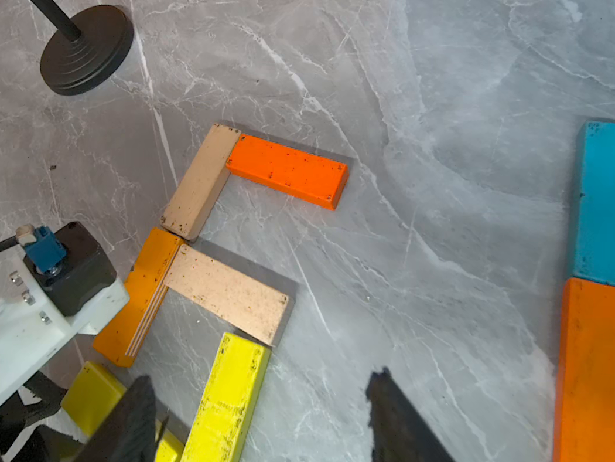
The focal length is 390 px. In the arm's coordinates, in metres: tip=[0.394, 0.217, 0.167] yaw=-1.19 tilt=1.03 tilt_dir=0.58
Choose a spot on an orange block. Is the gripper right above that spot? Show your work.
Orange block: at (597, 433)
Going straight down, the gripper lands at: (352, 414)
Gap right in the picture ≈ 0.108 m
Gap up in the picture ≈ -0.008 m
Picture right, in the arm's axes = (cos(yaw), sin(yaw)) = (cos(-1.19), sin(-1.19)) = (0.372, -0.928)
Picture up, in the arm's axes = (-sin(yaw), cos(yaw)) = (0.928, 0.372)
Move = gap right * picture right + gap up * picture up = 0.108 * (0.372, -0.928) + (-0.008) * (0.928, 0.372) = (0.033, -0.103) m
New position = tip + move = (0.394, 0.217) + (0.033, -0.103) = (0.427, 0.114) m
Distance to move = sqrt(0.033^2 + (-0.103)^2) = 0.108 m
Lined up (within 0.02 m)? 0.108 >= 0.02, so no
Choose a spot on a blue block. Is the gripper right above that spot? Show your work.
Blue block: at (609, 230)
Going straight down, the gripper lands at: (352, 414)
Gap right in the picture ≈ 0.144 m
Gap up in the picture ≈ 0.076 m
Picture right, in the arm's axes = (cos(yaw), sin(yaw)) = (cos(-1.19), sin(-1.19)) = (0.372, -0.928)
Picture up, in the arm's axes = (-sin(yaw), cos(yaw)) = (0.928, 0.372)
Move = gap right * picture right + gap up * picture up = 0.144 * (0.372, -0.928) + 0.076 * (0.928, 0.372) = (0.124, -0.105) m
New position = tip + move = (0.394, 0.217) + (0.124, -0.105) = (0.518, 0.112) m
Distance to move = sqrt(0.124^2 + (-0.105)^2) = 0.162 m
Lined up (within 0.02 m)? 0.162 >= 0.02, so no
